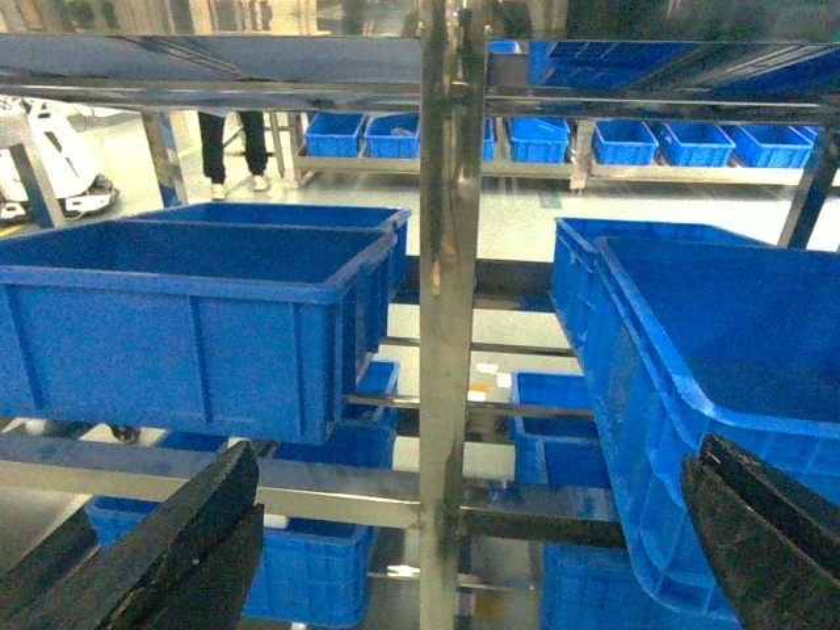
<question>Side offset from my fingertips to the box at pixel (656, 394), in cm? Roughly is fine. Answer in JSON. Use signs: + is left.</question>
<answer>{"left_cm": -15}</answer>
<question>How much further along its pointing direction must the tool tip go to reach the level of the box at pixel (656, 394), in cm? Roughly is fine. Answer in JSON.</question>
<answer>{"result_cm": 23}</answer>
